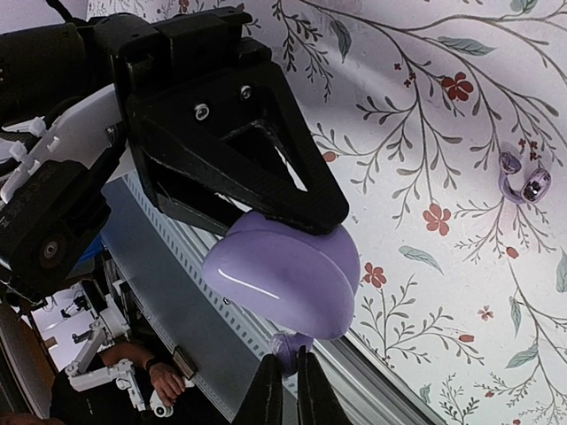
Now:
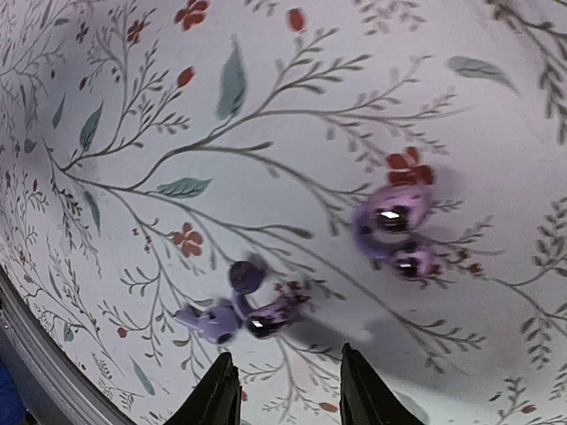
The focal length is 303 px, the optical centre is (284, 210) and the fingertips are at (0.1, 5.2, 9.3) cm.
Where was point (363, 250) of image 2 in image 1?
out of view
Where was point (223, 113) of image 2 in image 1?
[517, 7]
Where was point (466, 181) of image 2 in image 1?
out of view
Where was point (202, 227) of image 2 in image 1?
[476, 80]
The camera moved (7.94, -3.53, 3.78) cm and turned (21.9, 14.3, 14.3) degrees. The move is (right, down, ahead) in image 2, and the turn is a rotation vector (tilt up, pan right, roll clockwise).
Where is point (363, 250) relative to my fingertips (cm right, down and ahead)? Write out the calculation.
Same point in image 1: out of view, so can't triangulate
Depth by eye: about 9.2 cm
Right of the camera = (x - centre x) * depth / focal length = (363 - 284) * 9.2 / 303 = 2.4 cm
Down from the camera = (y - centre y) * depth / focal length = (250 - 210) * 9.2 / 303 = 1.2 cm
From the fingertips = (right, down, depth) - fingertips = (2.4, 1.2, 9.2) - (0.1, 5.2, 9.3) = (2.3, -4.0, -0.1) cm
If I closed now, would that point be between the fingertips? no
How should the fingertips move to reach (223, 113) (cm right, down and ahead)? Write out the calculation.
Same point in image 1: (517, 7)
Lens distortion: too large to triangulate
Depth by eye: about 10.4 cm
Right of the camera: about -2.2 cm
Down from the camera: about -3.5 cm
From the fingertips = (right, down, depth) - fingertips = (-2.2, -3.5, 10.4) - (0.1, 5.2, 9.3) = (-2.3, -8.7, 1.1) cm
If I closed now, would that point be between the fingertips? no
